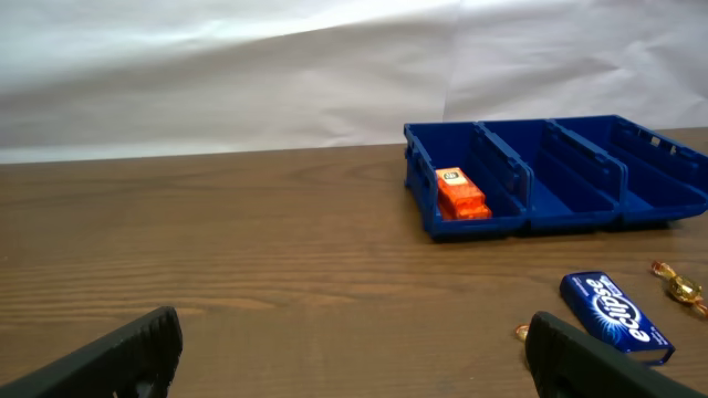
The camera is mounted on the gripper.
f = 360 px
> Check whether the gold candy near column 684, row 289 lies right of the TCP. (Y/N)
Y
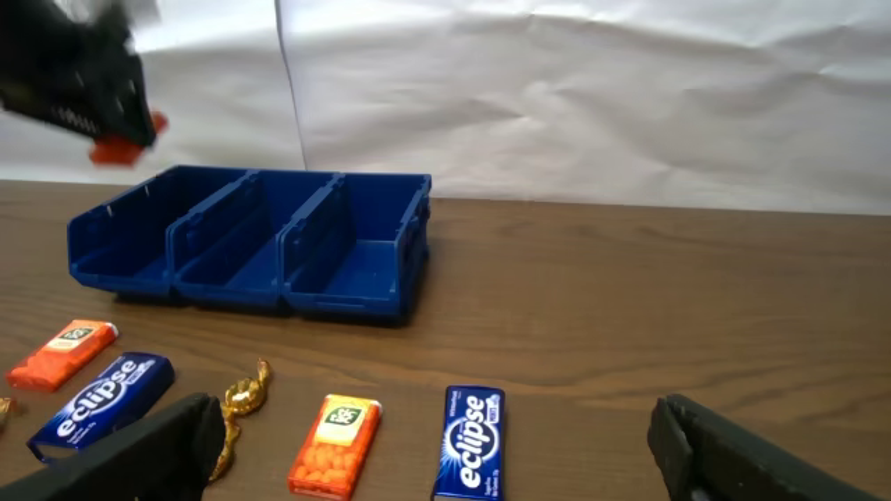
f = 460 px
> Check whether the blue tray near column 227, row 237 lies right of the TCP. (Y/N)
N
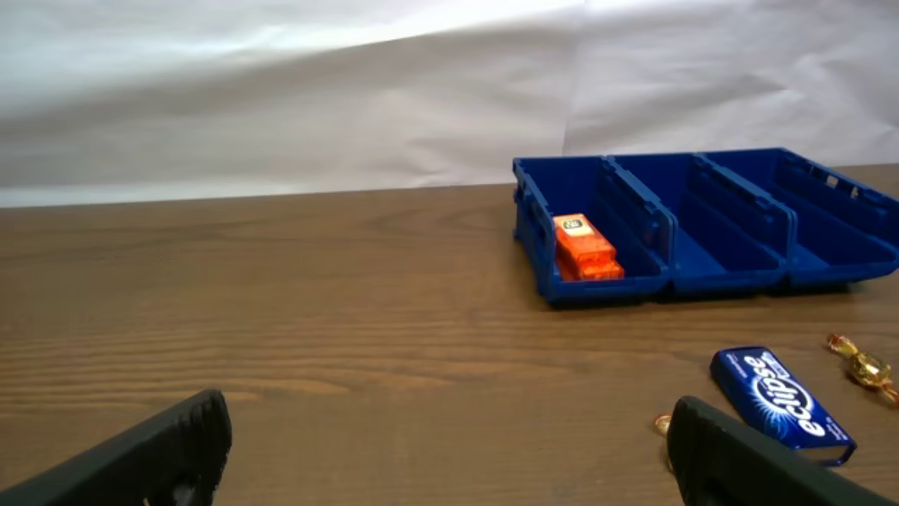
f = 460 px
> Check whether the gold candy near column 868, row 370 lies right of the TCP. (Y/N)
Y
